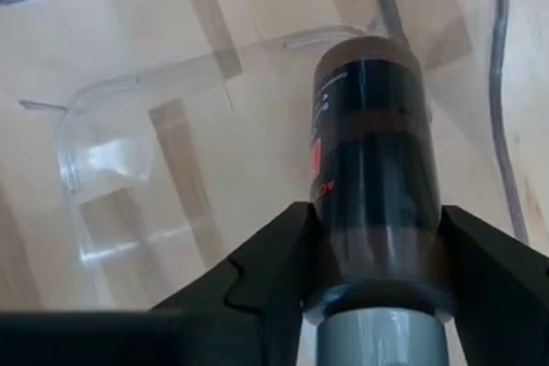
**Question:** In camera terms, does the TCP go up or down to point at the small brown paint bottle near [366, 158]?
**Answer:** up

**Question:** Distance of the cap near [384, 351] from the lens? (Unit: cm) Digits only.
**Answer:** 7.4

